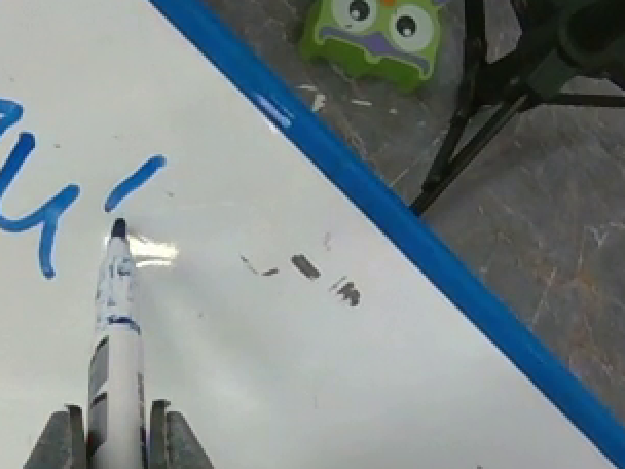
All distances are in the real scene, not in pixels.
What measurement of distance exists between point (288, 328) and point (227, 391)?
0.073 ft

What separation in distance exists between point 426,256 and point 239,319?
4.1 cm

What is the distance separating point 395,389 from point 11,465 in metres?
0.102

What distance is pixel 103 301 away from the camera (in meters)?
0.159

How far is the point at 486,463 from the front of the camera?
195mm

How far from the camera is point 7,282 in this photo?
0.197 m

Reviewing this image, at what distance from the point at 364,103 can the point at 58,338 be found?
7.57 inches

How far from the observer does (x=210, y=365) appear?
197 millimetres

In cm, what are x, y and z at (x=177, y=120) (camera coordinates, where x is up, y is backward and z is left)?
(2.2, -17.7, 2.7)

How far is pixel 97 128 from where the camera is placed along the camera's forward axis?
180 mm

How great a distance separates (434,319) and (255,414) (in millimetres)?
46

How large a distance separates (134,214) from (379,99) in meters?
0.193

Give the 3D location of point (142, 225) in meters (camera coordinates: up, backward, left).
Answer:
(0.002, -0.186, 0.036)

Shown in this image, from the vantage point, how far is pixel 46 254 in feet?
0.632

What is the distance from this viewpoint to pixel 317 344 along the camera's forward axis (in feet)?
0.625

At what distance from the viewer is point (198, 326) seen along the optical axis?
19.3cm

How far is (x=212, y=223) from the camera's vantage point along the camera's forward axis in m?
0.184

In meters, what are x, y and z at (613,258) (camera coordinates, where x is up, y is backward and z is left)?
(-0.011, -0.389, -0.118)
